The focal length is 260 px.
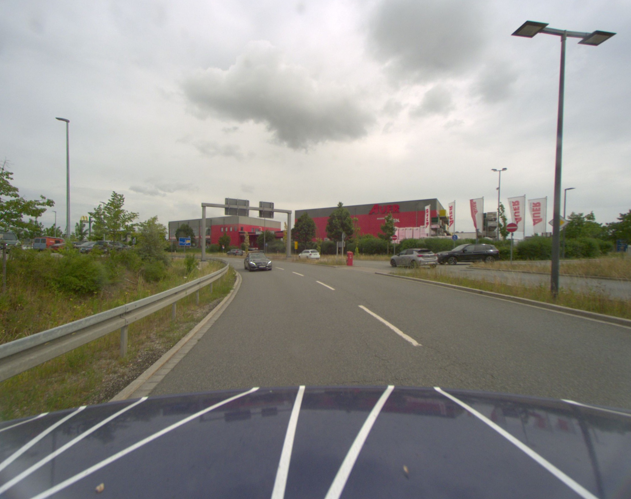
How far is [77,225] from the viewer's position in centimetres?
4940

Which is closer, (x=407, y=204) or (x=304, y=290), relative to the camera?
(x=304, y=290)

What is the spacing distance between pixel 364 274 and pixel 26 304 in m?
14.7

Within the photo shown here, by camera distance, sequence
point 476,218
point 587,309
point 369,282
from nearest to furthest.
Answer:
point 587,309, point 369,282, point 476,218

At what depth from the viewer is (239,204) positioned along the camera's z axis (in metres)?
32.3

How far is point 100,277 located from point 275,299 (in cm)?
1017

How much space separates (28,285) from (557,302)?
60.3 ft

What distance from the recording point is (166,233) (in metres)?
29.4

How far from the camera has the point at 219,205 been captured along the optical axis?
30.5 meters

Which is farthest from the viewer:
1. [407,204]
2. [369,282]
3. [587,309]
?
[407,204]

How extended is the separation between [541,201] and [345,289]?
32885 millimetres

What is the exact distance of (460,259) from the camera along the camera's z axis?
21130 mm

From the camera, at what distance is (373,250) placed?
4202cm

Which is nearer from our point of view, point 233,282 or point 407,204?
point 233,282

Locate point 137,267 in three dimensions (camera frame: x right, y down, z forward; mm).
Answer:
(-13214, 1349, 18780)

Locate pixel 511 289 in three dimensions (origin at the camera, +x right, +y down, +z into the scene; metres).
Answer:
(6.35, 1.29, 8.85)

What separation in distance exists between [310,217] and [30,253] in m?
51.0

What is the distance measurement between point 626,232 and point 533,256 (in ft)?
142

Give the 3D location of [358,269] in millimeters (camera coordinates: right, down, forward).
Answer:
(3213, 1527, 19934)

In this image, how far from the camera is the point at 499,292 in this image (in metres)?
8.87

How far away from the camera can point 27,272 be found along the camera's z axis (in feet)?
33.6

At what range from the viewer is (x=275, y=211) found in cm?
3392

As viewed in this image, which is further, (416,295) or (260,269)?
(260,269)
